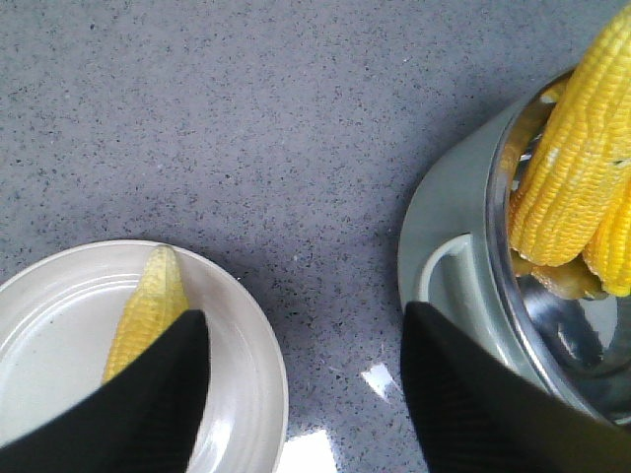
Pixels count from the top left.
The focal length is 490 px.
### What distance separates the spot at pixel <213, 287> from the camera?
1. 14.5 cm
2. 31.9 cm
2

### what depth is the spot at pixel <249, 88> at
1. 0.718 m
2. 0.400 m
2

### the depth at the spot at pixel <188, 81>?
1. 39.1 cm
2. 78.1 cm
1

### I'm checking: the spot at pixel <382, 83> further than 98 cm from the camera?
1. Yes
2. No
2

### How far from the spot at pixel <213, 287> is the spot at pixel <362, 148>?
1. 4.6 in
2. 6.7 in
2

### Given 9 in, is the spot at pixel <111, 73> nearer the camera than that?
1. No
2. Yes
1

